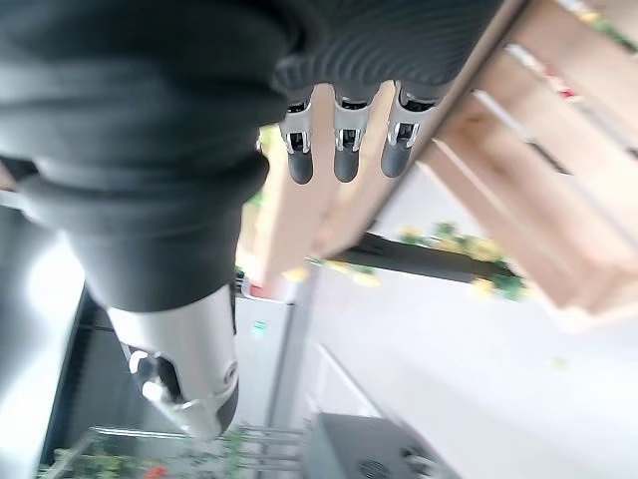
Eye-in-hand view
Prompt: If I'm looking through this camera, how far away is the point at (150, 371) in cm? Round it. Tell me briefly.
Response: The point at (150, 371) is at a depth of 8 cm.

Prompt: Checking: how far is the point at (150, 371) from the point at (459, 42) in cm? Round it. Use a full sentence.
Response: Between the point at (150, 371) and the point at (459, 42), the distance is 10 cm.

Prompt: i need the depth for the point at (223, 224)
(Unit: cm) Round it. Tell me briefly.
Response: The depth of the point at (223, 224) is 6 cm.

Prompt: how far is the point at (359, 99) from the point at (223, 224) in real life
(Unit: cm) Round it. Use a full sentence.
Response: In the real scene, the point at (223, 224) and the point at (359, 99) are separated by 10 cm, point to point.

